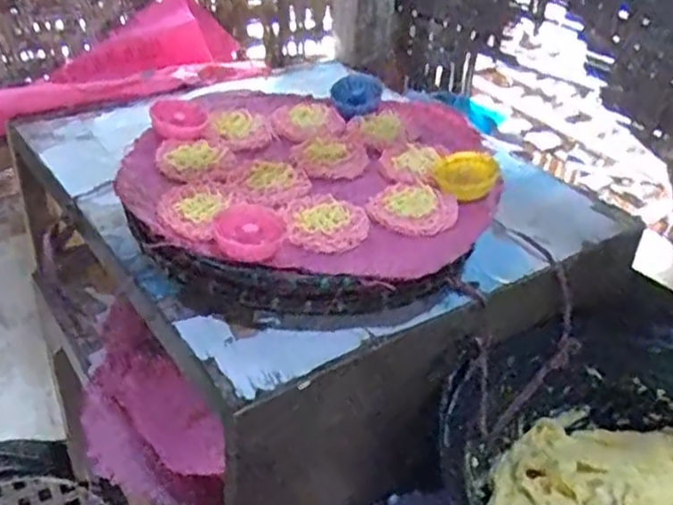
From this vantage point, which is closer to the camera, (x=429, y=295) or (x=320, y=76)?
(x=429, y=295)

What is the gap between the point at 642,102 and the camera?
1.011 m

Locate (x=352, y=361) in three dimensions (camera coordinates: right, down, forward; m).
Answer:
(0.013, 0.091, 0.590)

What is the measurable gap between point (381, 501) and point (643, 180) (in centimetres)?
73.9

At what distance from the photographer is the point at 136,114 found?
905 millimetres

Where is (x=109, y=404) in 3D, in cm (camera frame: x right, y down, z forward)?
(-27.5, 18.4, 84.5)

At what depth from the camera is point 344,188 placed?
0.688m

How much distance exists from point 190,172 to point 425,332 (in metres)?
0.265

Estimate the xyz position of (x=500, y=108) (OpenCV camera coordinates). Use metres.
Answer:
(0.298, -0.264, 1.298)

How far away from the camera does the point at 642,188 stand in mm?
1161

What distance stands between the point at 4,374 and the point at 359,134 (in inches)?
30.72

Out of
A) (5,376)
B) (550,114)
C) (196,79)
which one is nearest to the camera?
(196,79)

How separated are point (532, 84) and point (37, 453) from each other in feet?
3.792

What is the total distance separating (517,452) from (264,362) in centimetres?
30.1

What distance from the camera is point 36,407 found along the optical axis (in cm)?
122.9

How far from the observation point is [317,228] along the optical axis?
1.990 feet

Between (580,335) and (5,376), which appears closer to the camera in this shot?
(580,335)

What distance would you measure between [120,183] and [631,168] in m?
0.897

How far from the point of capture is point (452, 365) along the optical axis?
662mm

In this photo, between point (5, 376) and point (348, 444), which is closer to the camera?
point (348, 444)

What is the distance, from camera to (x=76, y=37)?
1160 millimetres

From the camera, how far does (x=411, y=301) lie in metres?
0.642

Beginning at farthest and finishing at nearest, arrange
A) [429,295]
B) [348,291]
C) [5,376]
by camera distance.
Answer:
1. [5,376]
2. [429,295]
3. [348,291]
